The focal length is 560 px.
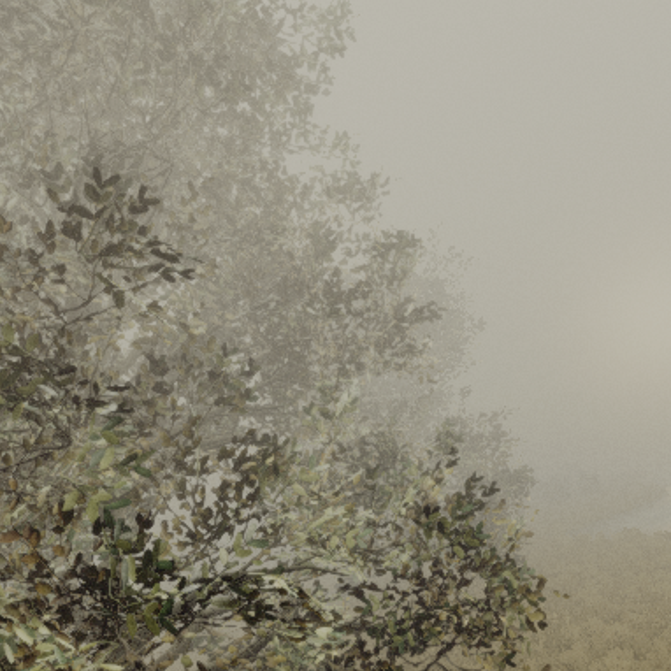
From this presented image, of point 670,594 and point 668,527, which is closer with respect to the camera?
point 670,594

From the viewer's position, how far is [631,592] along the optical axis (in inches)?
649

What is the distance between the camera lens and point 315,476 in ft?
21.5

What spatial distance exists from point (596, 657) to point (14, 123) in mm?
14459

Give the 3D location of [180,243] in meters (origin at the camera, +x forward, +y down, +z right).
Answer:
(6.83, -1.07, -1.79)

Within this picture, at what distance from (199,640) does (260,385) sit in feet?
18.3

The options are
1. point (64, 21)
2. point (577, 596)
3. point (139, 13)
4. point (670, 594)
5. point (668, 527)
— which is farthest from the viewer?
point (668, 527)

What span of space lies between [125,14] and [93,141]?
5.11ft

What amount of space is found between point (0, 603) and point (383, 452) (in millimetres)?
8964

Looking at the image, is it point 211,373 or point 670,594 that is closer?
point 211,373

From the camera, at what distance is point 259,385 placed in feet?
36.3

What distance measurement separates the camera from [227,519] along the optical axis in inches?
234

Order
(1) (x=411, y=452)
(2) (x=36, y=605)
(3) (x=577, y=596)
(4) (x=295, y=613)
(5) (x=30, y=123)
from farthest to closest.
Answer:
(3) (x=577, y=596), (1) (x=411, y=452), (4) (x=295, y=613), (5) (x=30, y=123), (2) (x=36, y=605)

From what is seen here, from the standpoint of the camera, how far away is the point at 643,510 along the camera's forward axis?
33.1 meters

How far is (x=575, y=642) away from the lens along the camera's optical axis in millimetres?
13420

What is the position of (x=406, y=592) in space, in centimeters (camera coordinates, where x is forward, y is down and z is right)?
(739, 345, 98)

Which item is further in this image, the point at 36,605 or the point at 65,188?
the point at 65,188

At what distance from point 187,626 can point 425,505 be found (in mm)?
3203

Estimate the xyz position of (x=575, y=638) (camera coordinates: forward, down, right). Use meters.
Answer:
(13.38, 7.56, 6.01)

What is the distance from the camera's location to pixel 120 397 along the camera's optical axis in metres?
6.59

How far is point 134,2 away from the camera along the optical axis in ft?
23.6

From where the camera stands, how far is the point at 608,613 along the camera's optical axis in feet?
48.5

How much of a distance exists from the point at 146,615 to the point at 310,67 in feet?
27.1
